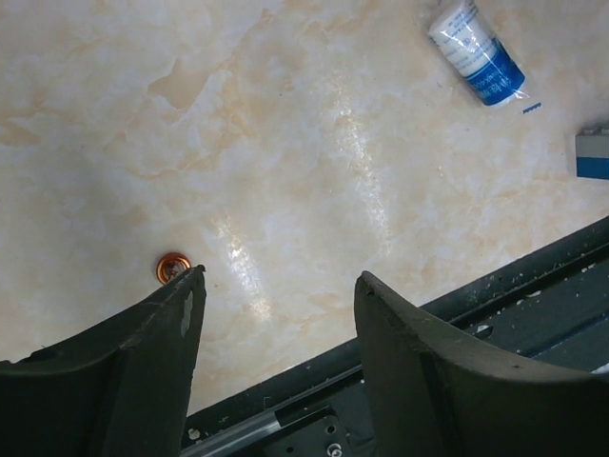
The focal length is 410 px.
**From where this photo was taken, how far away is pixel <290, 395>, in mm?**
367 mm

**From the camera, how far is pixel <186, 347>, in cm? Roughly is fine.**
12 cm

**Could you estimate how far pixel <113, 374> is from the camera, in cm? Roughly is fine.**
7 cm

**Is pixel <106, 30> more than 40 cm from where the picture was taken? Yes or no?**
no

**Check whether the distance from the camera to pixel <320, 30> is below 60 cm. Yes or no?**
yes

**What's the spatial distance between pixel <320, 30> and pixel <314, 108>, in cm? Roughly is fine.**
5 cm

